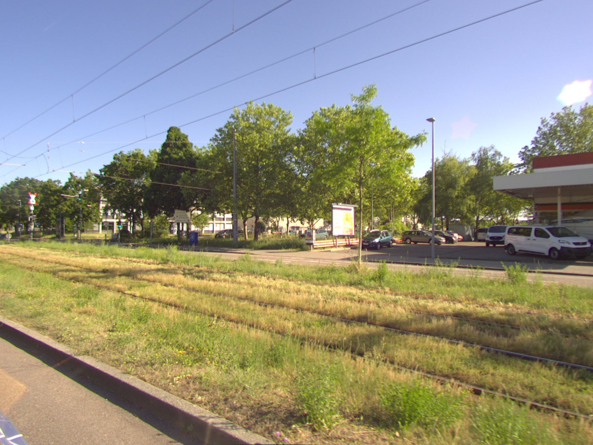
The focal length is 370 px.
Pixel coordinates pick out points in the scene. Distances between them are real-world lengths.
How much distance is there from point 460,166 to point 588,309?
49215 millimetres

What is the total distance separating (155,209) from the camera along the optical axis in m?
42.8

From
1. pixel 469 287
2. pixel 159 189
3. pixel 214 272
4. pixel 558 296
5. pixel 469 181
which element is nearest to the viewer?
pixel 558 296

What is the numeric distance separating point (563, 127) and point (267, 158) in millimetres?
42833

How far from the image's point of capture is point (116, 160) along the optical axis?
5183cm

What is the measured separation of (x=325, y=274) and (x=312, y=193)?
74.3 ft

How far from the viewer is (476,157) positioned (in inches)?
2182

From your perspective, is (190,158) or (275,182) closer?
(275,182)

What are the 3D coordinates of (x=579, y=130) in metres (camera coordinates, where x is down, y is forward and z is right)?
(-12.01, 51.49, 37.73)

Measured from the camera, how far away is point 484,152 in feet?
182

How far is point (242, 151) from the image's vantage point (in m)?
38.2

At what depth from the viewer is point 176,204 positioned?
136 ft

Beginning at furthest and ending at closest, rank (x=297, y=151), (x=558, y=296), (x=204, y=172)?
1. (x=204, y=172)
2. (x=297, y=151)
3. (x=558, y=296)

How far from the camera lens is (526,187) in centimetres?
2337

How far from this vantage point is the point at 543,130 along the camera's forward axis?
187ft

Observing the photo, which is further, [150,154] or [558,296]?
[150,154]

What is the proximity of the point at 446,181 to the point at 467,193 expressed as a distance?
4.61 metres

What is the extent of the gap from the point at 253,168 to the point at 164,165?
12.5 meters

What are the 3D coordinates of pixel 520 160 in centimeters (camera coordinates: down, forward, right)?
(-921, 5863, 3423)

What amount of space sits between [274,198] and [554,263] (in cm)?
2609

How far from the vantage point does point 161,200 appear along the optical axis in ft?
137

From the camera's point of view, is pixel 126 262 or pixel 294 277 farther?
pixel 126 262

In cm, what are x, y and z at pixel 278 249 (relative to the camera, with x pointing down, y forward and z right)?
(235, 3310, -165)
